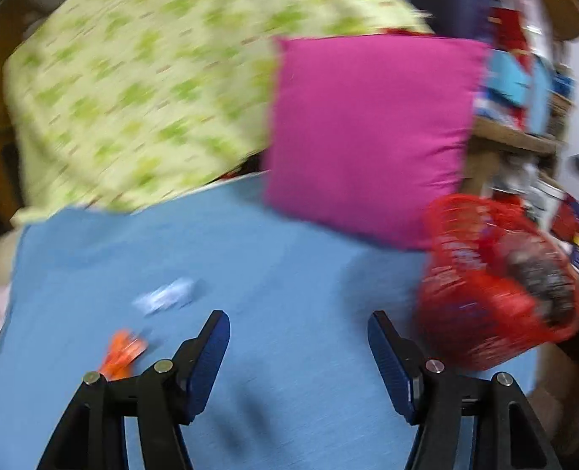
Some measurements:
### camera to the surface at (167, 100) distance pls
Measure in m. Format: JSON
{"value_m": 0.755}

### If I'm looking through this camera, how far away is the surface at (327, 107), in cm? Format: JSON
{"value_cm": 36.2}

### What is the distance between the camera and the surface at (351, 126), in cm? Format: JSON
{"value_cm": 34.8}

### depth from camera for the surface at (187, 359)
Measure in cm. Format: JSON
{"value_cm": 7.6}

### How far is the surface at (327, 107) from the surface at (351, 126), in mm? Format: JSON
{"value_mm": 52}

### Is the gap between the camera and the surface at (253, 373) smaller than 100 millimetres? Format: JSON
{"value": false}

